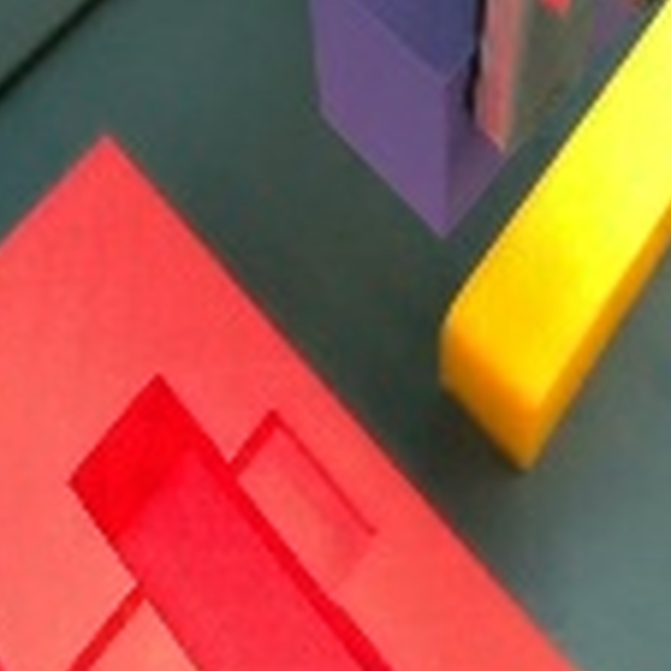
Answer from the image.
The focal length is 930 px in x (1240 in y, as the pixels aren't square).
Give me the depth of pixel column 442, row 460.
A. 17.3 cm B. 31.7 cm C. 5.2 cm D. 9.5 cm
B

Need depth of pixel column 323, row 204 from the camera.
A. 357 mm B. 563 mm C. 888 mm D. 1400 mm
A

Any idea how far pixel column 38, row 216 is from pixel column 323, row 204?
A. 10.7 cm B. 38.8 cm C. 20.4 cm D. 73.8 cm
A

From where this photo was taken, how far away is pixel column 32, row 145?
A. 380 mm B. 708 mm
A

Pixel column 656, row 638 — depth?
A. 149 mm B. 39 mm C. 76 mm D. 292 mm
D

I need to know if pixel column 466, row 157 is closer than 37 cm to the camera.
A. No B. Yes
B

